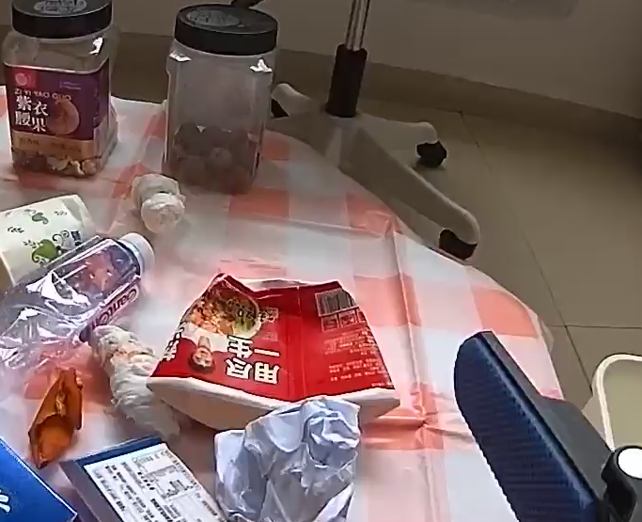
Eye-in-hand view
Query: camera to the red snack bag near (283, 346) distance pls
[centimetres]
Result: About 37 cm from the camera.
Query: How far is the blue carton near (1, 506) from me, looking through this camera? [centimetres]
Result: Estimated at 24 cm.
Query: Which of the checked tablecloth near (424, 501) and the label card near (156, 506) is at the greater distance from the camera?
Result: It's the checked tablecloth.
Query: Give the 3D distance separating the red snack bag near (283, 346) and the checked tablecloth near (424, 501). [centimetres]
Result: roughly 14 cm
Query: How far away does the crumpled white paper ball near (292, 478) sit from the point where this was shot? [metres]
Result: Depth: 0.27 m.
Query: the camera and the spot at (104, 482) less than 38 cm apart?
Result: yes
